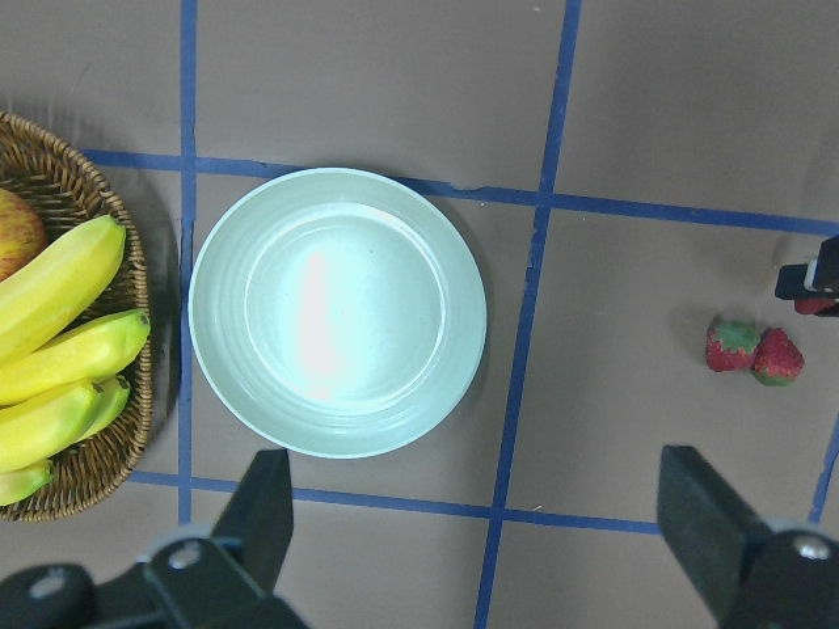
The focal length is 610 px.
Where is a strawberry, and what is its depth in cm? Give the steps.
Position in the image: (732, 340)
Edge pixels: (733, 321), (733, 370)
Size in the image = 370 − 321 = 49 px
Actual size ≈ 3.2 cm
Distance from the camera = focal length × actual size ÷ size in the image = 610 × 3.2 ÷ 49 = 39.8 cm
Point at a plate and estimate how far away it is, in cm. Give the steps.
Position in the image: (338, 302)
Edge pixels: (206, 240), (468, 386)
Size in the image = √((468 − 206)² + (386 − 240)²) = 300 px
Actual size ≈ 19.6 cm
Distance from the camera = focal length × actual size ÷ size in the image = 610 × 19.6 ÷ 300 = 39.9 cm
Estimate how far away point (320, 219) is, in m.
0.405
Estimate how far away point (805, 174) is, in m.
0.401
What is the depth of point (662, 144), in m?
0.398
